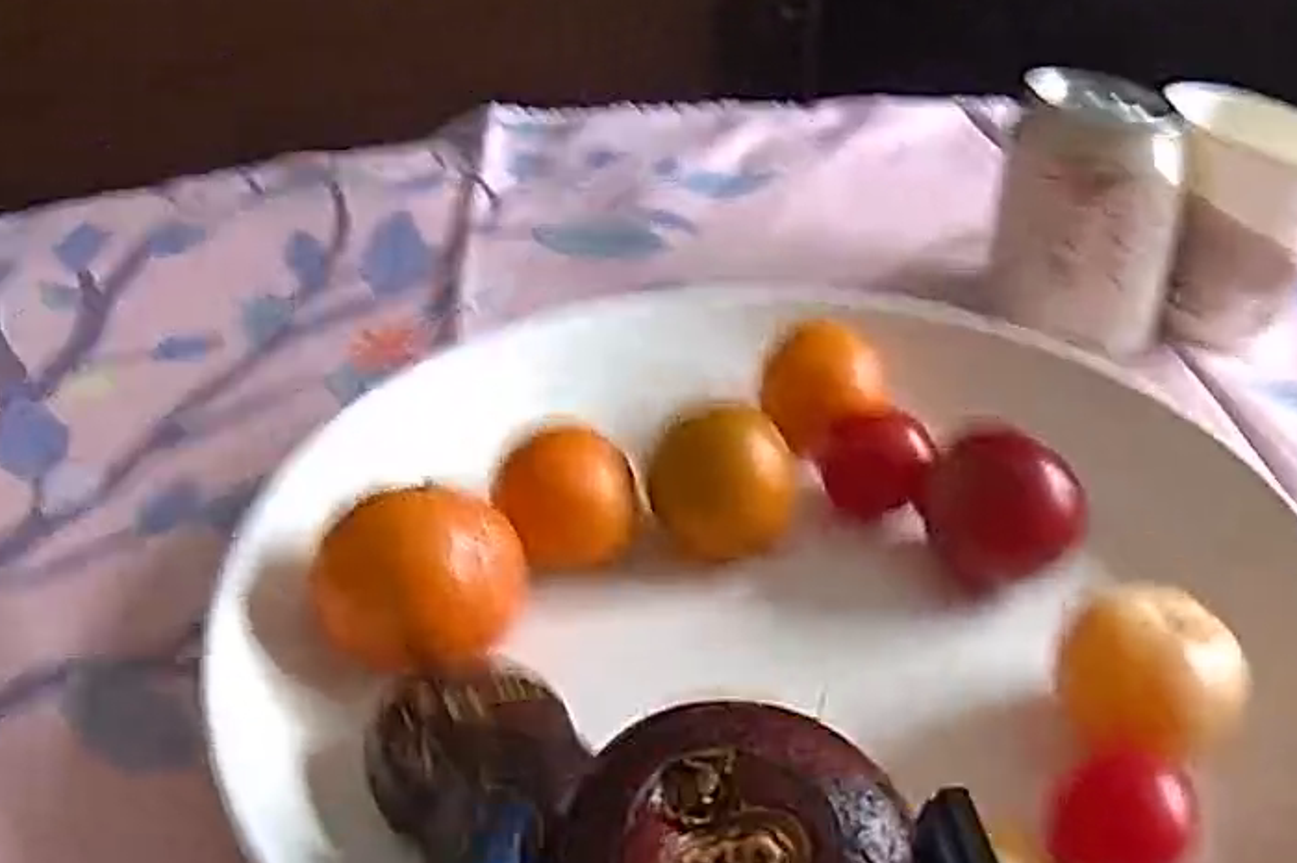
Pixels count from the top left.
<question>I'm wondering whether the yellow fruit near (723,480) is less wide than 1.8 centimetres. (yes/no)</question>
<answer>No</answer>
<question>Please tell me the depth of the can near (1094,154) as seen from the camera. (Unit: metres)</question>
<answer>0.337 metres</answer>
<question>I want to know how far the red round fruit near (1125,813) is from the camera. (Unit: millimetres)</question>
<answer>198 millimetres</answer>
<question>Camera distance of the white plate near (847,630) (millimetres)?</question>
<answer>268 millimetres</answer>
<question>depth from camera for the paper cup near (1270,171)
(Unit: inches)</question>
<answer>13.3 inches</answer>
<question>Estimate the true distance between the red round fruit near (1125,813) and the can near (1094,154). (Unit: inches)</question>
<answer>8.9 inches</answer>
